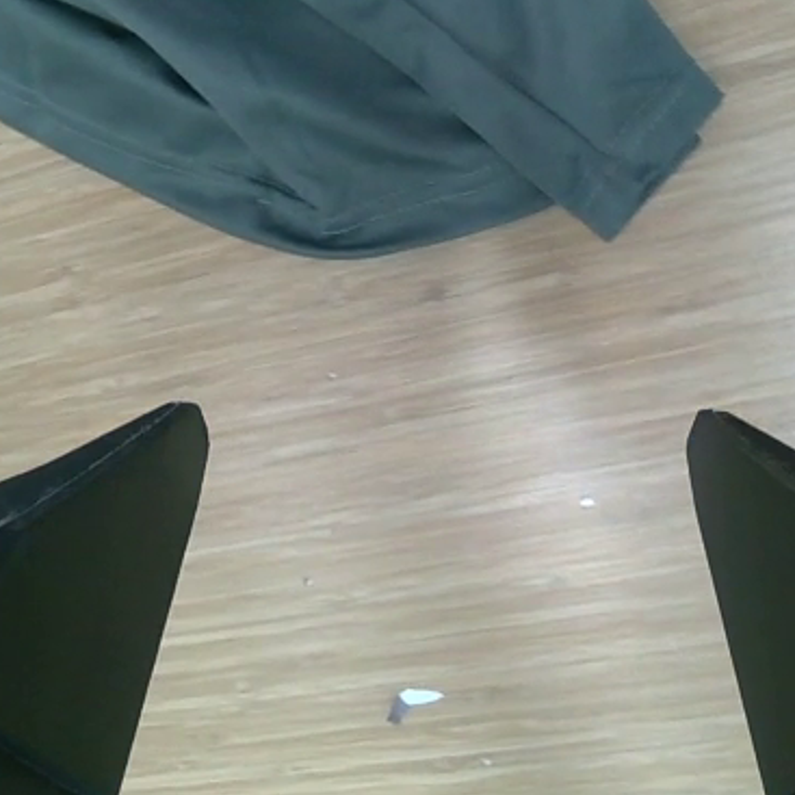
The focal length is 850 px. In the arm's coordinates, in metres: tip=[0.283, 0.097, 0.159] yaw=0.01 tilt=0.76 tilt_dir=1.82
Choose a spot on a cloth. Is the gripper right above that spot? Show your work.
Cloth: pixel (330, 29)
Going straight down, the gripper lands at: (539, 319)
Offset right in the picture ~ -0.072 m
Offset up in the picture ~ 0.097 m
Picture right, in the arm's axes = (cos(yaw), sin(yaw)) = (cos(0.01), sin(0.01)) = (1.000, 0.010)
Picture up, in the arm's axes = (-sin(yaw), cos(yaw)) = (-0.010, 1.000)
Move = offset right * picture right + offset up * picture up = -0.072 * (1.000, 0.010) + 0.097 * (-0.010, 1.000) = (-0.073, 0.096) m
New position = tip + move = (0.283, 0.097) + (-0.073, 0.096) = (0.210, 0.193) m
Distance to move = sqrt((-0.073)**2 + 0.096**2) = 0.121 m
Lined up (within 0.02 m)? 0.121 >= 0.02, so no
